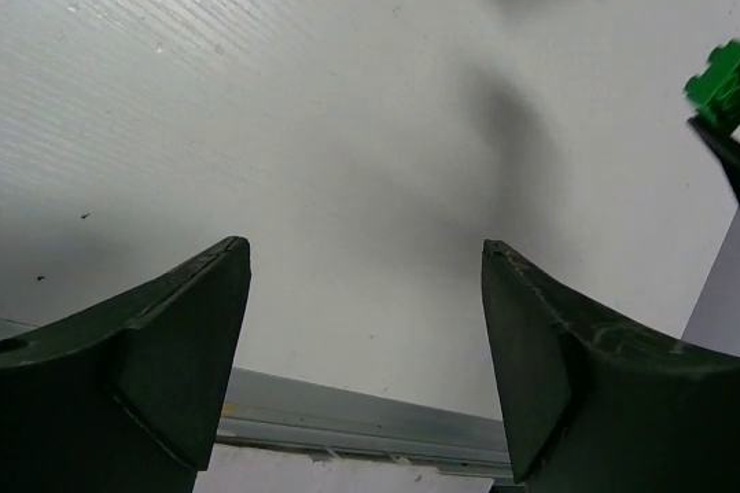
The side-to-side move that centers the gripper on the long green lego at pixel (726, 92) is 6.5 in right.
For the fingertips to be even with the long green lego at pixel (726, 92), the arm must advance 4.4 in.
